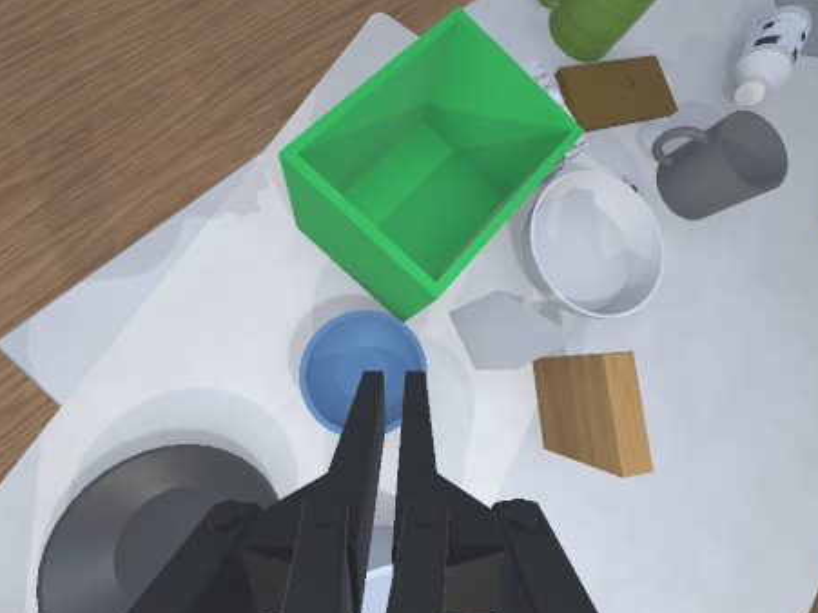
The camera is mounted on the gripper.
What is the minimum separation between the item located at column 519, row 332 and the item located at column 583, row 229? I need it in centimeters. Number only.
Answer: 2.7
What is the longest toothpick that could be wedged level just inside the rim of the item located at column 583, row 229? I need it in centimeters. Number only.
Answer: 13.9
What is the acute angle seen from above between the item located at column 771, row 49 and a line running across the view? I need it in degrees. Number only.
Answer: 55
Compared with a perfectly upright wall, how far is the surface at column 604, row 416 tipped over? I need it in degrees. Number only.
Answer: 1
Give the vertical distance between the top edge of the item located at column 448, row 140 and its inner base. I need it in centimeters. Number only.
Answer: 11.7
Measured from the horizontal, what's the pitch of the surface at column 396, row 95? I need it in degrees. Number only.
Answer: 90
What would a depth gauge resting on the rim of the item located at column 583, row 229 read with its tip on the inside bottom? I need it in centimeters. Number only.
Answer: 3.5
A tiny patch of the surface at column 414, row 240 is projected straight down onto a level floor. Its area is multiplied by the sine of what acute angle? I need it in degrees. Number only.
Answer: 90
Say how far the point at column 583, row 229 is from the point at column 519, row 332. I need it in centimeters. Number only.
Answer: 16.3
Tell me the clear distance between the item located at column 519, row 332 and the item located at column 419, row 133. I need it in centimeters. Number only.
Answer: 2.5
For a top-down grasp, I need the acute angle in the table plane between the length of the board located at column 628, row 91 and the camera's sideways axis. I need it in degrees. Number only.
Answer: 18
